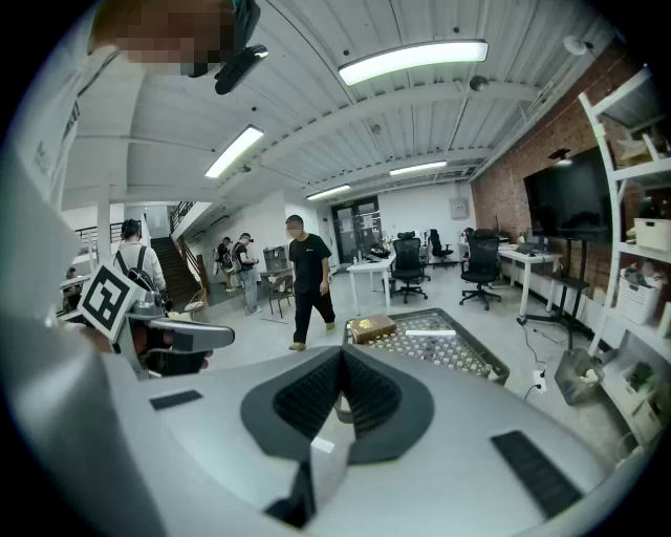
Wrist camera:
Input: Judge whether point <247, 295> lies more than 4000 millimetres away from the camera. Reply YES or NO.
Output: NO
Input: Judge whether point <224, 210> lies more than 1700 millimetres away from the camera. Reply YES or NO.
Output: YES
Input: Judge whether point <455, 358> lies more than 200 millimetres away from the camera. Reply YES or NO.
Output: YES
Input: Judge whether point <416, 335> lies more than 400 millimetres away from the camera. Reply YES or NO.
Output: YES
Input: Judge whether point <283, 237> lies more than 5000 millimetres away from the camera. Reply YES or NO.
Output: NO
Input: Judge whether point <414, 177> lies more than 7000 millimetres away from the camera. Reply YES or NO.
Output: NO
